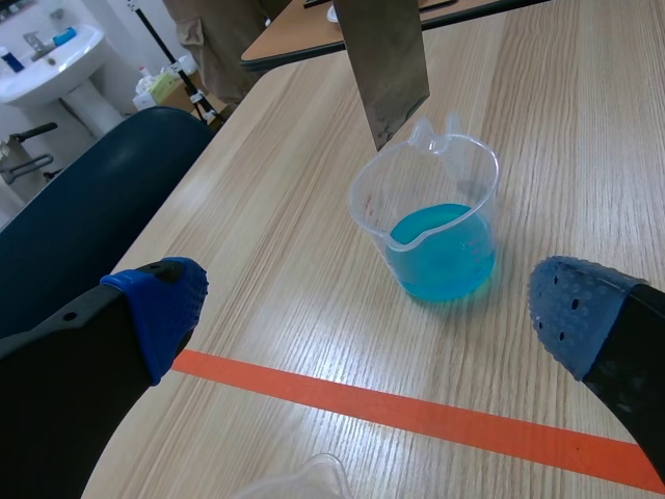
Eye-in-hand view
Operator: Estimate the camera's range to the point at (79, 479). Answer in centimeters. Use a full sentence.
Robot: The depth at the point at (79, 479) is 7 cm.
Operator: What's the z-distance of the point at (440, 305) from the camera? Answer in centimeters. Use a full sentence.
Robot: Along the camera's viewing axis, the point at (440, 305) is 29 cm out.
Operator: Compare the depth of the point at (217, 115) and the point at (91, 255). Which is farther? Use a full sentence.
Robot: As for the point at (217, 115) and the point at (91, 255), the farther away is the point at (217, 115).
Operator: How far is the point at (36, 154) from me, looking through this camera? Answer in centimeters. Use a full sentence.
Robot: Relative to the camera, the point at (36, 154) sits at a depth of 210 cm.
